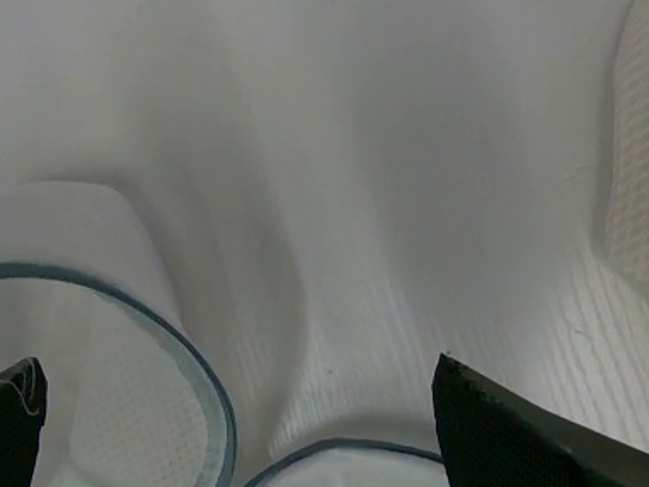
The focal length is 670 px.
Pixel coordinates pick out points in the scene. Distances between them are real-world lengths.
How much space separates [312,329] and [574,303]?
9.8cm

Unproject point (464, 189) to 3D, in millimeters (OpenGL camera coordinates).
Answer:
(52, 20, -259)

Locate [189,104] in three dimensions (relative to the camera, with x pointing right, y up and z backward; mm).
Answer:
(-58, 59, -283)

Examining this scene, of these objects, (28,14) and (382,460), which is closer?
(382,460)

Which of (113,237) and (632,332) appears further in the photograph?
(113,237)

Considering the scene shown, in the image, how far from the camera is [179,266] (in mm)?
287

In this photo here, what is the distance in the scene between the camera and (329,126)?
10.60 inches

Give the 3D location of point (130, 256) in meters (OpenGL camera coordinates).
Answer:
(-0.086, -0.006, -0.287)

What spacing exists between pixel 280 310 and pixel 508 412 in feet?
0.564

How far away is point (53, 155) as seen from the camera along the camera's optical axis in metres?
0.300

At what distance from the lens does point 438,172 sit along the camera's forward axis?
10.26 inches

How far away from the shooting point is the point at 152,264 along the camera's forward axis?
0.288 meters

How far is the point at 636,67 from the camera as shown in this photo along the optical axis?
0.235m

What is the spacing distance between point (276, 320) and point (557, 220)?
4.48 inches

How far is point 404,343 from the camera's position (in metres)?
0.265

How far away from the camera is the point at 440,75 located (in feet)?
0.851

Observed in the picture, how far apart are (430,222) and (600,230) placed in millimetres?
59

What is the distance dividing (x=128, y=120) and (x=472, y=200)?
0.150m

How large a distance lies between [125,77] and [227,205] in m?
0.075

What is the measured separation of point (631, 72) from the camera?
0.776 ft
